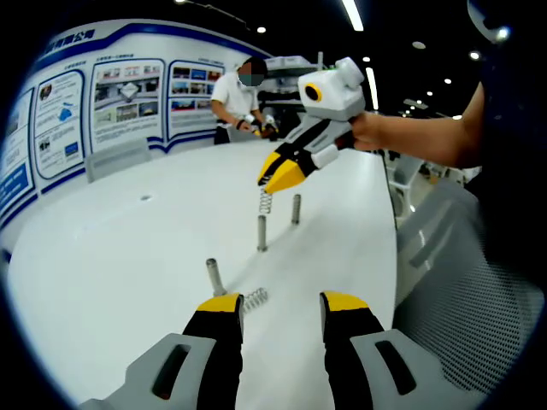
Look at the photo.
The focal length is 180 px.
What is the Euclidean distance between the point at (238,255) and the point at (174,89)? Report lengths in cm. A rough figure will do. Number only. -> 239
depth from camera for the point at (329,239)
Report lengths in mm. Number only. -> 307
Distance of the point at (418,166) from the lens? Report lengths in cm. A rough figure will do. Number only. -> 85
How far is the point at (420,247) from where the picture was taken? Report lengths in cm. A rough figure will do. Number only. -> 25
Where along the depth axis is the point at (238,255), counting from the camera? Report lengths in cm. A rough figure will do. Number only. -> 26
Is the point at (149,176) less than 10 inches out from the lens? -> no
